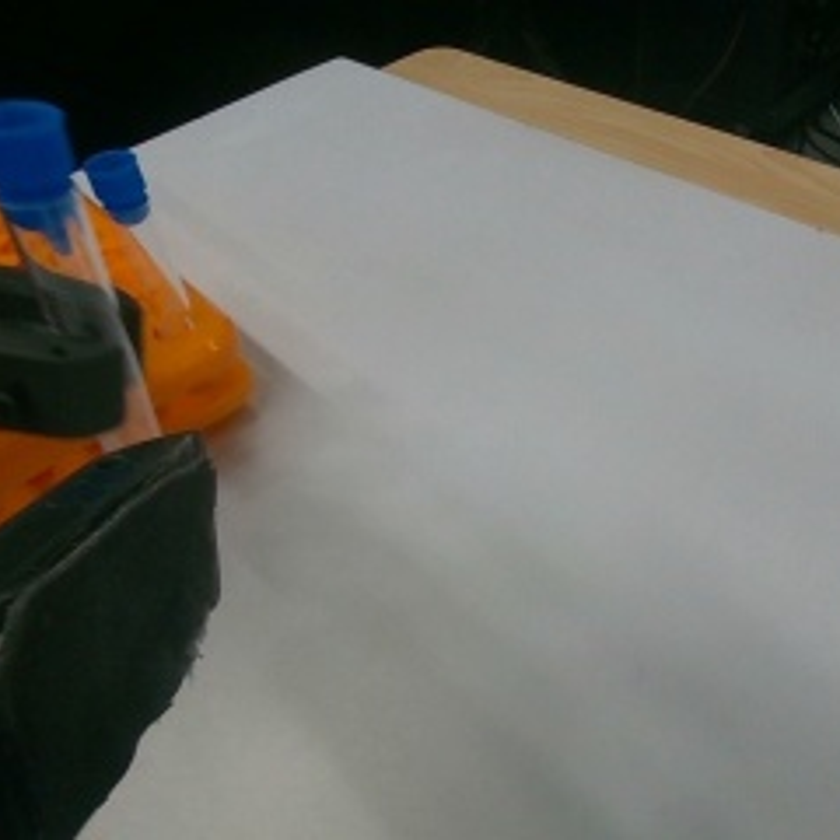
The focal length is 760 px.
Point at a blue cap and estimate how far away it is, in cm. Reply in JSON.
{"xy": [113, 169], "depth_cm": 23.8}
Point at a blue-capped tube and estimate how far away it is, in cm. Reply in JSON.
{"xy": [15, 134], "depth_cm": 13.3}
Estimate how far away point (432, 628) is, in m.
0.24
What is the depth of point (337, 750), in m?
0.22
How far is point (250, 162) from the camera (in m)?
0.48
